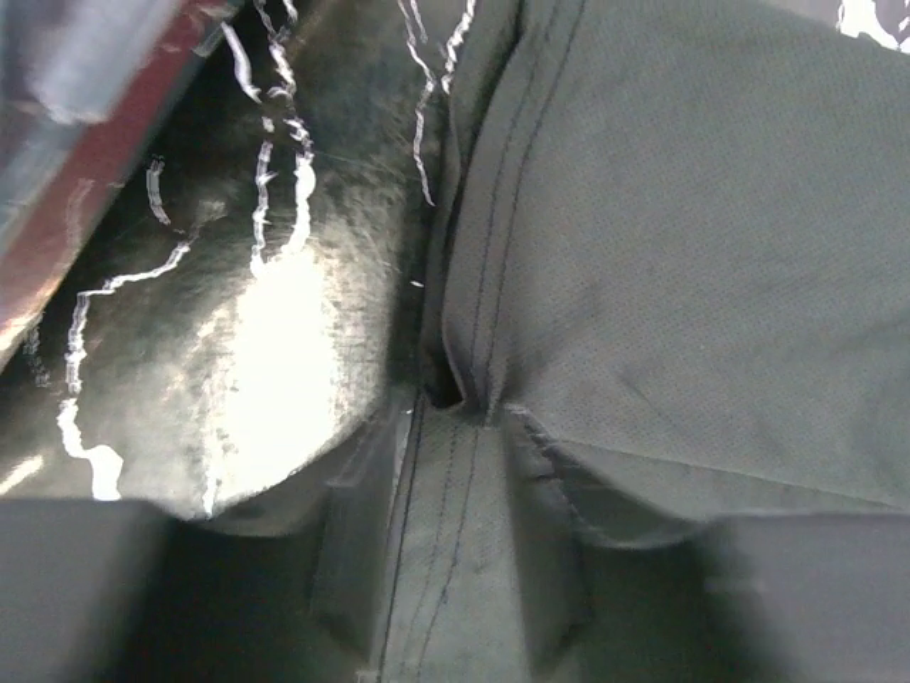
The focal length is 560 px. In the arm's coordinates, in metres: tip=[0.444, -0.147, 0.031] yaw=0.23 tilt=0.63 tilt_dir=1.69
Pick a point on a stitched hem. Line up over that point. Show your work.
Stitched hem: pixel (472, 356)
Going straight down, the gripper lands at: (446, 398)
Error right in the image ≈ 0.008 m
Error up in the image ≈ 0.013 m
Image right, in the arm's axes = (cos(yaw), sin(yaw)) = (cos(0.23), sin(0.23)) = (0.974, 0.228)
Image up, in the arm's axes = (-sin(yaw), cos(yaw)) = (-0.228, 0.974)
Move = error right · image right + error up · image up = 0.008 · (0.974, 0.228) + 0.013 · (-0.228, 0.974) = (0.005, 0.014) m
Goal = tip + move = (0.444, -0.147) + (0.005, 0.014) = (0.449, -0.133) m
Distance to move = √(0.005² + 0.014²) = 0.015 m
Lined up before the move (within 0.02 m)? 0.015 < 0.02, so yes
